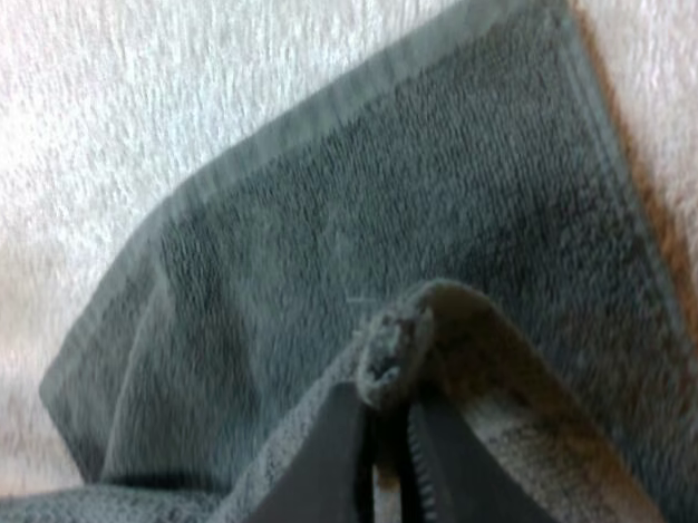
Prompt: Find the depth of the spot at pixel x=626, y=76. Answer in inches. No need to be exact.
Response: 6 inches

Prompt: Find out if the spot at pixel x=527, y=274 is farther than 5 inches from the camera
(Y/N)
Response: Y

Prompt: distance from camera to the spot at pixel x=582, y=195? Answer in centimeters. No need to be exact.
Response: 17 centimeters

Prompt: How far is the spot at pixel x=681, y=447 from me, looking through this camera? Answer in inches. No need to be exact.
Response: 6 inches

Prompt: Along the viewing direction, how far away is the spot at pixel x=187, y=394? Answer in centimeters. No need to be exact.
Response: 27 centimeters

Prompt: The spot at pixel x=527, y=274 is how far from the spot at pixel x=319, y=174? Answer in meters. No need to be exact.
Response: 0.07 meters

